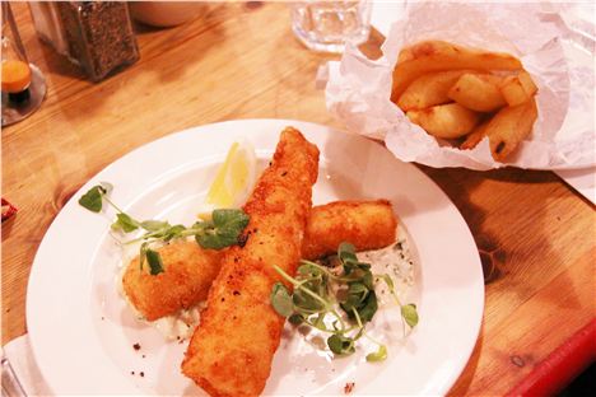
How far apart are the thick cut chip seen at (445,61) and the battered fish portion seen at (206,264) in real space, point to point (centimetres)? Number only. 20
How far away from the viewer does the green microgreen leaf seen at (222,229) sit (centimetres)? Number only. 60
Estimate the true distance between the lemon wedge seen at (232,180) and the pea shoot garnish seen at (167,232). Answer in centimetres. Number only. 6
